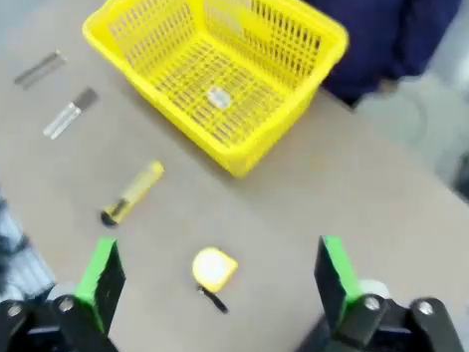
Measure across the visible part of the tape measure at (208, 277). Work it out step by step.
Real size ≈ 5.7 cm
Endpoints: (192, 273), (228, 282)
Apparent size = sqrt((228 - 192)^2 + (282 - 273)^2) = 37 px
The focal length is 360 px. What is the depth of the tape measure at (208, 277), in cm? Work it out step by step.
Distance from the camera = focal length * real size / apparent size = 360 * 5.7 / 37 = 55.5 cm
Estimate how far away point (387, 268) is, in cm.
50.6
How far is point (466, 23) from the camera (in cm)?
185.8
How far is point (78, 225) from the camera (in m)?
0.606
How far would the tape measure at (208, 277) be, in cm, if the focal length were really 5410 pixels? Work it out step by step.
Distance from the camera = focal length * real size / apparent size = 5410 * 5.7 / 37 = 833.4 cm
